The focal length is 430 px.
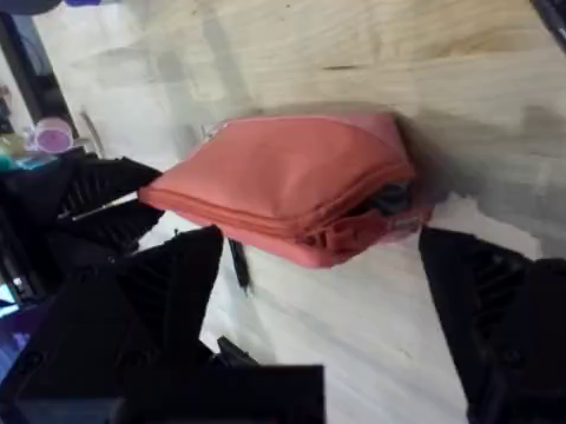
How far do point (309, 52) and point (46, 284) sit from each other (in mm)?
256

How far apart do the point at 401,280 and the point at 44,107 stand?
7.423 feet

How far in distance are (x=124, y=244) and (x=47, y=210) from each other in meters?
0.059

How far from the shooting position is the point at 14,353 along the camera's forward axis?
178.9cm

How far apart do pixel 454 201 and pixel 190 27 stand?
0.923 ft

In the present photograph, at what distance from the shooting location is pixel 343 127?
23.4 centimetres

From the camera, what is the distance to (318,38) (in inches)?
10.39

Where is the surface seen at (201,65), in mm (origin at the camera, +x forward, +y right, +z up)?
(397, -74, 133)

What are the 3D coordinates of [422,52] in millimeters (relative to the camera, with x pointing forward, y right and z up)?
(210, 70, 80)

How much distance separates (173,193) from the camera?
297 mm

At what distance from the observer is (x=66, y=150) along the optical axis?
79.1 centimetres

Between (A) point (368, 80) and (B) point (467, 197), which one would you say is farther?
(A) point (368, 80)

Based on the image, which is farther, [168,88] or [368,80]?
[168,88]

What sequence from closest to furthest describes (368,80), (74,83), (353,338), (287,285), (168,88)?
(368,80) → (353,338) → (287,285) → (168,88) → (74,83)

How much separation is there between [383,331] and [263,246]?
152 millimetres

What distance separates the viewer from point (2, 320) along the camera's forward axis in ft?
5.601

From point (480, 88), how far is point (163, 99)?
38.4cm

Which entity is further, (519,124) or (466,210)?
(466,210)

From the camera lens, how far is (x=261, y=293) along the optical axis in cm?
49.7

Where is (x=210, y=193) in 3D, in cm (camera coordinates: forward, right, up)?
(26.7, -4.4, 1.1)

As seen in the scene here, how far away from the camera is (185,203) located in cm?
28.6

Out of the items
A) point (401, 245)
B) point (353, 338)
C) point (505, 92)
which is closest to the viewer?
point (505, 92)

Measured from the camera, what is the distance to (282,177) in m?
0.234
